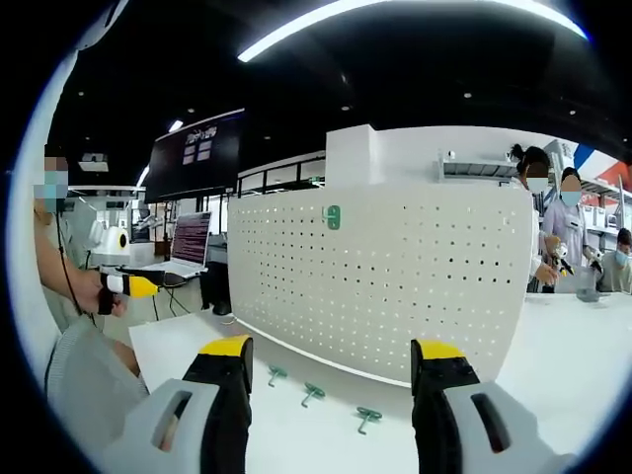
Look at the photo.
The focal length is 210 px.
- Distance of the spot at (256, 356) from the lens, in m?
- Roughly 0.411 m.
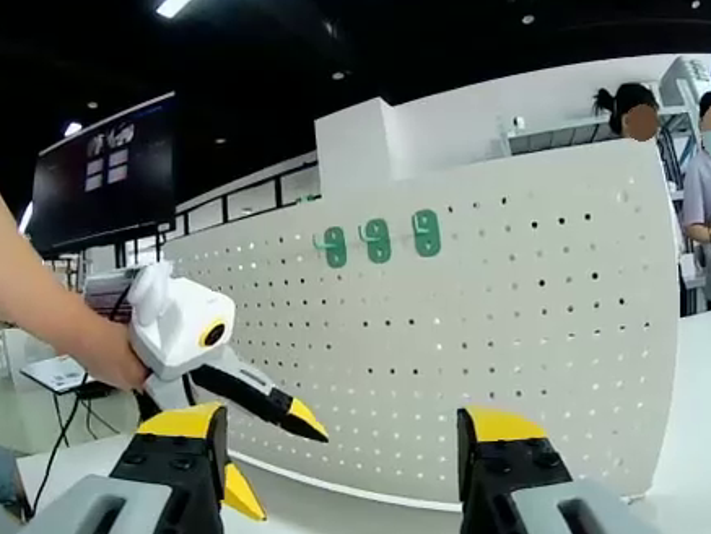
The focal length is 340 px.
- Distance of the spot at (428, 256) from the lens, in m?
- Roughly 0.327 m.
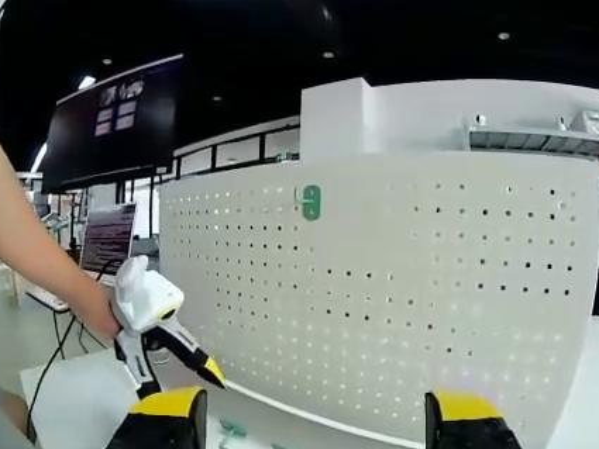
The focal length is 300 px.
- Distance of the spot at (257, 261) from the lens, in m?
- Roughly 0.427 m.
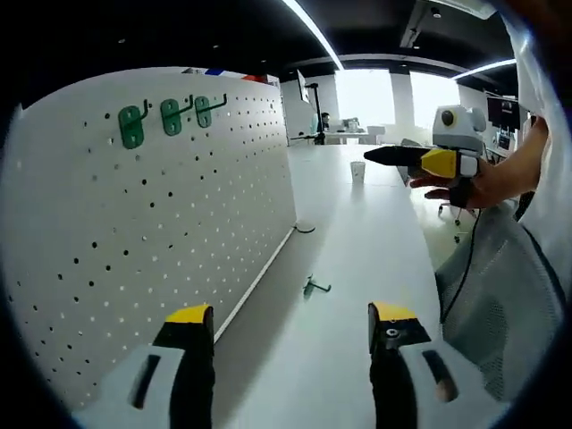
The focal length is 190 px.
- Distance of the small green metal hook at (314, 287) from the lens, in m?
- Roughly 0.331 m.
